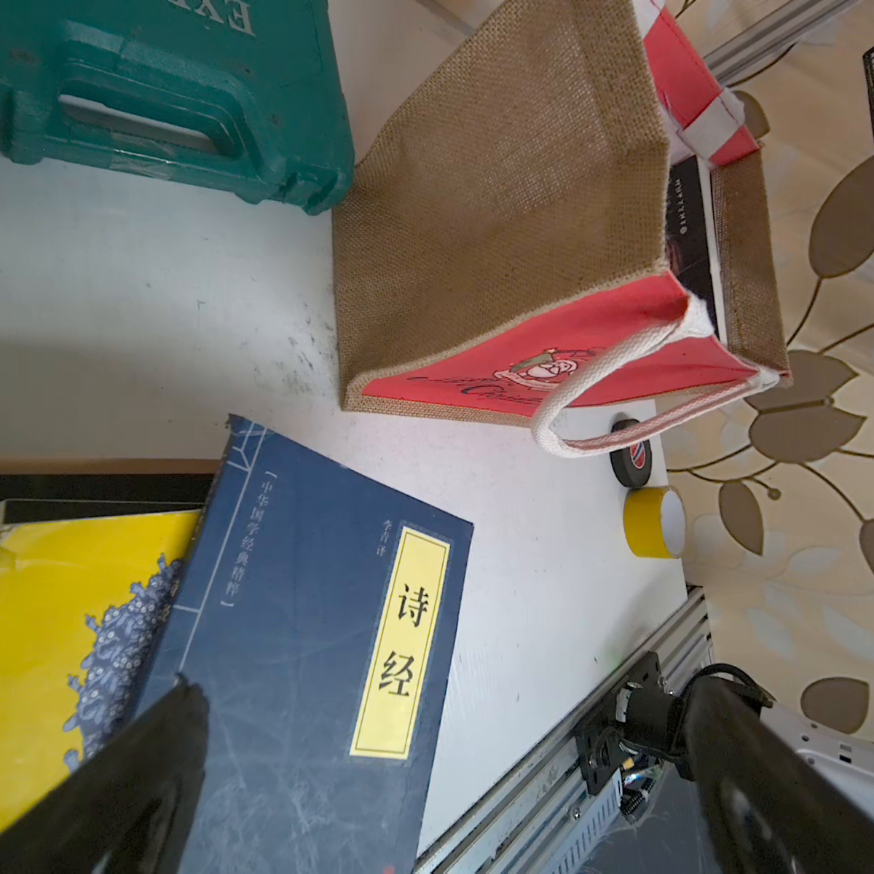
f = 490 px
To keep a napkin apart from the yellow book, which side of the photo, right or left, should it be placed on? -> right
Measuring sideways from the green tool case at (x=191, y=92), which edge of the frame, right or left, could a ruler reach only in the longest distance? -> right
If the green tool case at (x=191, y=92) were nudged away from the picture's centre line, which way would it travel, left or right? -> left
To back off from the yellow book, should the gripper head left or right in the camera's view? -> right
